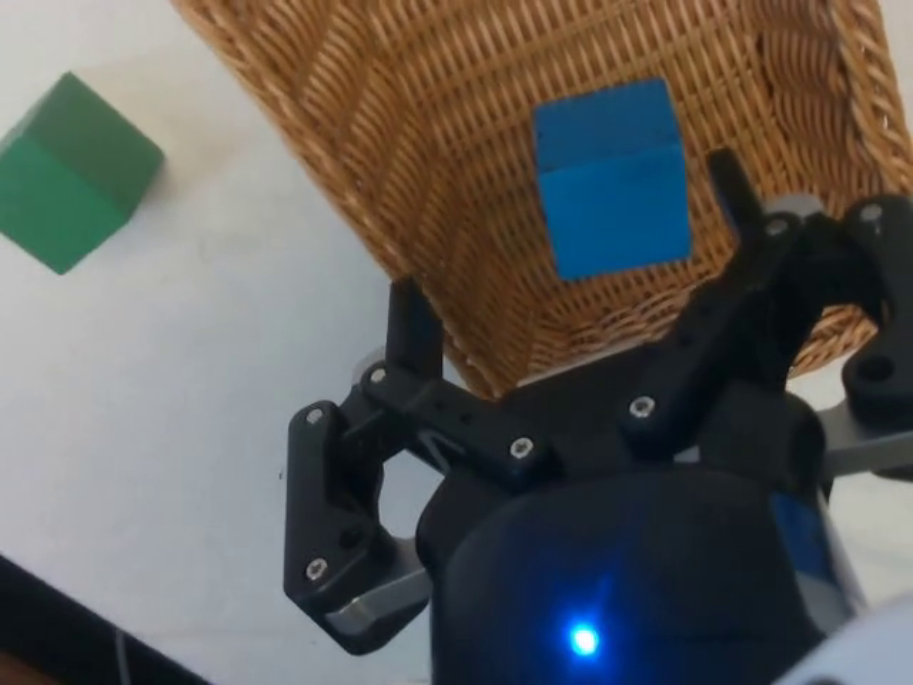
| the blue cube @ [609, 156] width (real) (centimeters) | 5.0 |
| viewer distance to the basket @ [404, 100] (centimeters) | 34.6 |
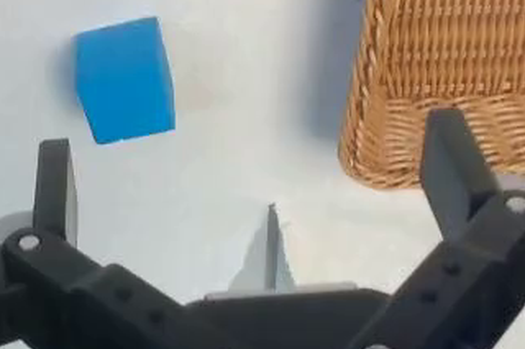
| viewer distance to the blue cube @ [125, 87] (centimeters) | 57.2 |
